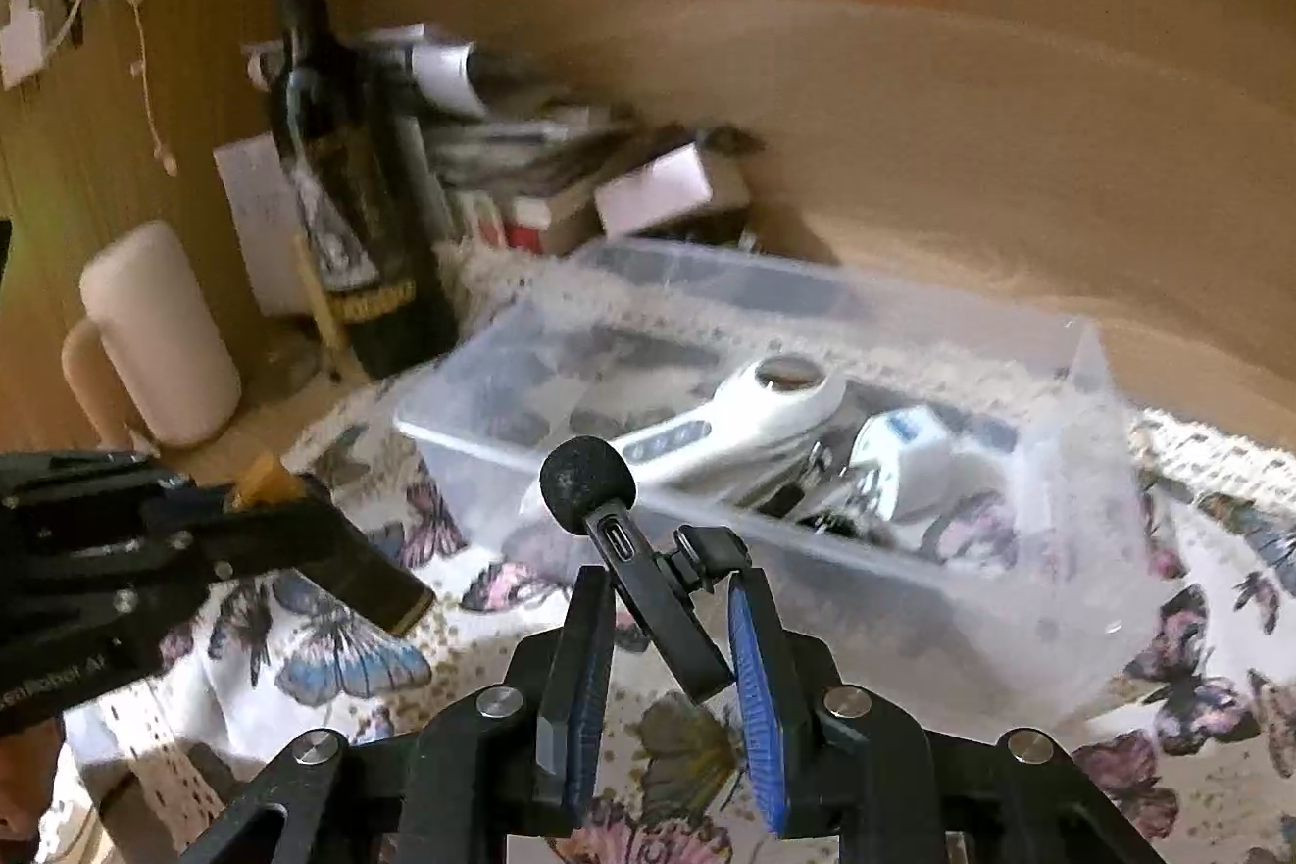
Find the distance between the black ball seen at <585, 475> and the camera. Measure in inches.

I'd estimate 4.9 inches.

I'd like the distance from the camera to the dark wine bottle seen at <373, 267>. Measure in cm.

Looks like 31.2 centimeters.

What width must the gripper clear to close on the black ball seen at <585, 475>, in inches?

0.7 inches

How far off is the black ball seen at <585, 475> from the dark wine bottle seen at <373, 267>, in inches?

Somewhere around 10.4 inches.

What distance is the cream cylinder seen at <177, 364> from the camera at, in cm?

Maybe 30.6 centimeters.

